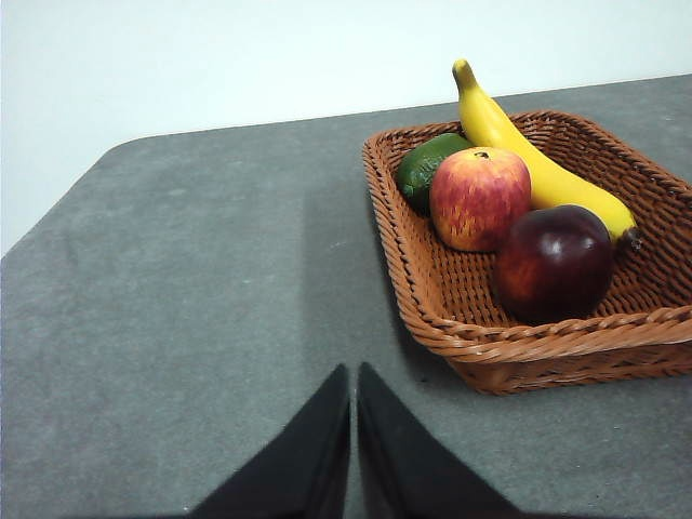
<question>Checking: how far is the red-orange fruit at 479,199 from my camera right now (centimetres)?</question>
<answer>Its depth is about 32.7 centimetres.</answer>
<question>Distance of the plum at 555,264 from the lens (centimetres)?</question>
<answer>That's 26.4 centimetres.</answer>
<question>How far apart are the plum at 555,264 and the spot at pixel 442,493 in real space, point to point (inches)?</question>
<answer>~8.6 inches</answer>
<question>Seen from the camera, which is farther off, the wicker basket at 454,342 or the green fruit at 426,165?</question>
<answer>The green fruit lies farther out.</answer>
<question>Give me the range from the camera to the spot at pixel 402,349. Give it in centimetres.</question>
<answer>Estimated at 30.0 centimetres.</answer>
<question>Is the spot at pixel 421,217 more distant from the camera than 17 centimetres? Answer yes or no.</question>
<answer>Yes.</answer>
